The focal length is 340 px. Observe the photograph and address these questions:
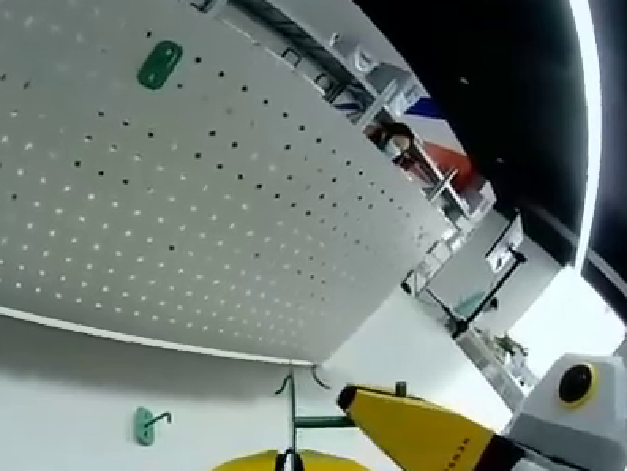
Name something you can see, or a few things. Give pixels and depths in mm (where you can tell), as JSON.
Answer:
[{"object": "small green oval plate", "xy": [160, 65], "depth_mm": 236}, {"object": "thin green metal hook", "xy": [319, 422]}]

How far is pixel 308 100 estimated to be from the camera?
12.67 inches

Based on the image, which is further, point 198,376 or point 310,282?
point 310,282

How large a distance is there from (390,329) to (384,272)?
0.691 m

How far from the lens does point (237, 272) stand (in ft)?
1.322

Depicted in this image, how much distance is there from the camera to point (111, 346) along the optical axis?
343 millimetres

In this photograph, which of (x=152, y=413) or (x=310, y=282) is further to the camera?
(x=310, y=282)

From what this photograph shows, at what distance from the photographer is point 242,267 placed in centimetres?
40.3

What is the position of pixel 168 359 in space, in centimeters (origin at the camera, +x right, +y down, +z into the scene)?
(-19.5, 16.2, 39.5)

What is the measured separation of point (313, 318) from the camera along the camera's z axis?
528 mm

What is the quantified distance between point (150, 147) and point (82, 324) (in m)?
0.233

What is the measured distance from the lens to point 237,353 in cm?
49.3

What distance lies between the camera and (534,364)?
163.04 inches

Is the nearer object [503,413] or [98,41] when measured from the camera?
[98,41]

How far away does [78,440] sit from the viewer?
0.701 ft

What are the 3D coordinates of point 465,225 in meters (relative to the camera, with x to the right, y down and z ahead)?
(2.299, -0.228, 4.730)

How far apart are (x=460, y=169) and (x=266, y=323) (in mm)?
4816

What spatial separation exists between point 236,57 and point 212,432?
0.406 meters
